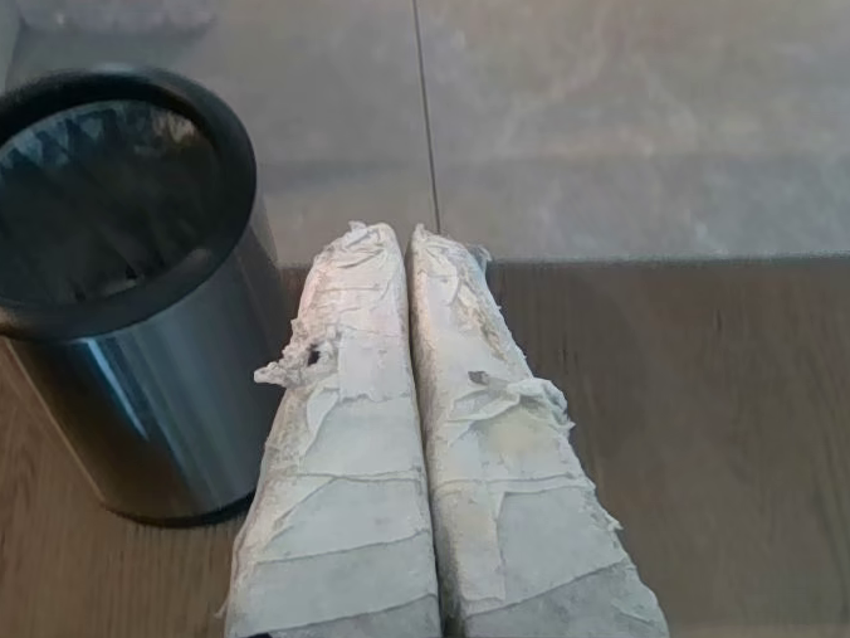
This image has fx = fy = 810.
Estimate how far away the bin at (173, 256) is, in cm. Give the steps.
Actual size ~ 17.7 cm
Endpoints: (26, 377), (257, 187)
Apparent size = sqrt((257 - 26)**2 + (377 - 187)**2) = 299 px
Distance = focal length * actual size / apparent size = 810 * 17.7 / 299 = 47.9 cm
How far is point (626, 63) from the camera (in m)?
1.002
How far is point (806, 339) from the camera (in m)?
0.799
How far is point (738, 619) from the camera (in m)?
0.671
